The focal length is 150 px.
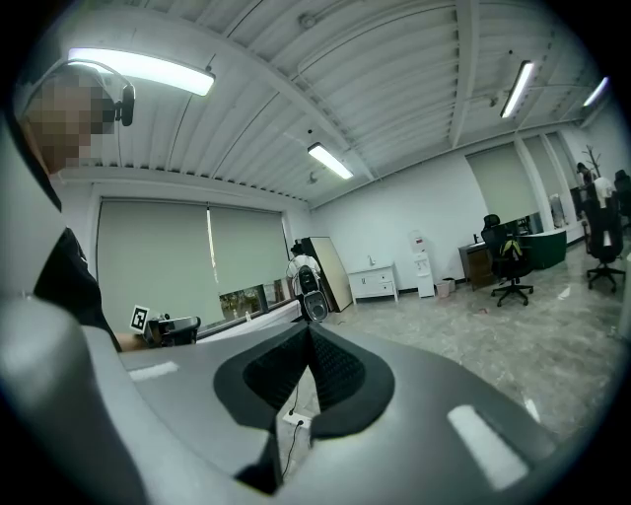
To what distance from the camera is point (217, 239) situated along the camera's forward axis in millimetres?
2359

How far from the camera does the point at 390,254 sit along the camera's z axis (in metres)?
3.212

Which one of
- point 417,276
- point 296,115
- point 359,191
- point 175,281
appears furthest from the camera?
point 359,191

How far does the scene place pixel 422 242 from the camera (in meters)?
2.512

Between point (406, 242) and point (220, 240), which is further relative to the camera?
point (406, 242)

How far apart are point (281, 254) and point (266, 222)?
2.732ft

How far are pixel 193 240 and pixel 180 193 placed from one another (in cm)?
79.9

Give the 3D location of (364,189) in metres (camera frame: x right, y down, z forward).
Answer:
(1.336, -1.496, 3.492)

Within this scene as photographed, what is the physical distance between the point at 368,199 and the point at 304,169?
176.3 cm

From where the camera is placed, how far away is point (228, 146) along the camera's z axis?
5.396ft

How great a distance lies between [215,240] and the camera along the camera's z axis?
7.635 ft

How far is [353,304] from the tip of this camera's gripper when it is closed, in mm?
3633

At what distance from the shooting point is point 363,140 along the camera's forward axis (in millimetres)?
2097

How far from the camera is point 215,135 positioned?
139.3cm

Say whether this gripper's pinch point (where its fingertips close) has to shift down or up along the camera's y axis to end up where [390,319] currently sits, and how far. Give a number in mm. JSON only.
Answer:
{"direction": "down", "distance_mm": 1071}

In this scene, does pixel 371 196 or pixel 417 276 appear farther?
pixel 371 196

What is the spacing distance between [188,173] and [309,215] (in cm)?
315.3

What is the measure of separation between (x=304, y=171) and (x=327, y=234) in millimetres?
1943

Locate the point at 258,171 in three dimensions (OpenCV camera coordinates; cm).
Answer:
(-92.3, -138.1, 238.4)

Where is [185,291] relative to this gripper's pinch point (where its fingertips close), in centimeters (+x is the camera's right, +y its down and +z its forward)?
(-183.6, 56.9, 166.8)

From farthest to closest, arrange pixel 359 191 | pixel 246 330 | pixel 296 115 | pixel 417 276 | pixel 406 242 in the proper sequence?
pixel 359 191 → pixel 406 242 → pixel 417 276 → pixel 246 330 → pixel 296 115

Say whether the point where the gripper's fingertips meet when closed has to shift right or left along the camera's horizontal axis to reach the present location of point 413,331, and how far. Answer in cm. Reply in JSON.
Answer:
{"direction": "right", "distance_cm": 132.8}

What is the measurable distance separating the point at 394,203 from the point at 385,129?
166.2 centimetres

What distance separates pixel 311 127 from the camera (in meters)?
1.693

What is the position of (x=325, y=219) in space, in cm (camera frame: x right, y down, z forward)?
(42.0, -85.5, 420.7)

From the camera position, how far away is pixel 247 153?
189.5 centimetres

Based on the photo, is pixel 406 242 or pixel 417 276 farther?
pixel 406 242
